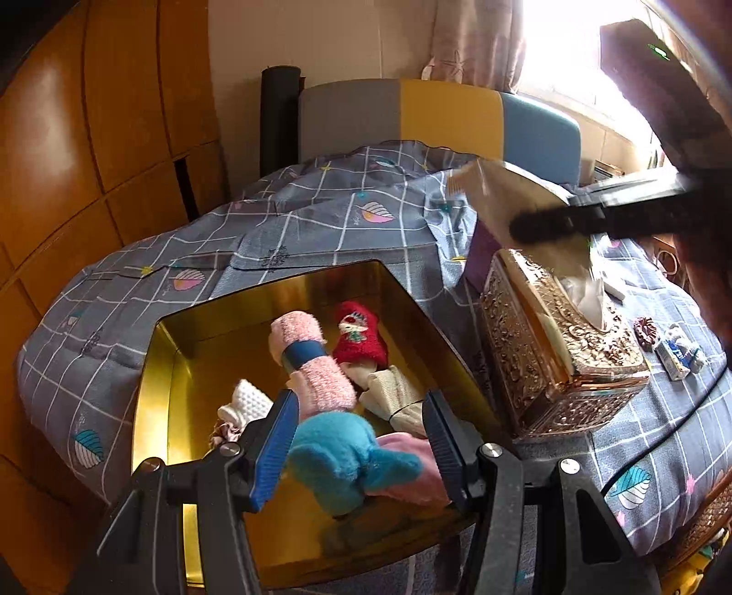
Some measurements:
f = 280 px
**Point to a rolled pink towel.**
(311, 366)

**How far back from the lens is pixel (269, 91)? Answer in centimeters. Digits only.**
81.7

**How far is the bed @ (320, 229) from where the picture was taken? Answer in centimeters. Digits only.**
48.3

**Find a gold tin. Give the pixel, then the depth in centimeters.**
(156, 412), 20.9 centimetres

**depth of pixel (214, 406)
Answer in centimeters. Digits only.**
24.2

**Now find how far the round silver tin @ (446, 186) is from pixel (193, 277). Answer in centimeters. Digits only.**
Can't see any round silver tin

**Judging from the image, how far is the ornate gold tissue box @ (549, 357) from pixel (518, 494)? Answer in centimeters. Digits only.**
13.9

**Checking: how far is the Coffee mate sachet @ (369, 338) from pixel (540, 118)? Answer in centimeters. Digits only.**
Can't see any Coffee mate sachet

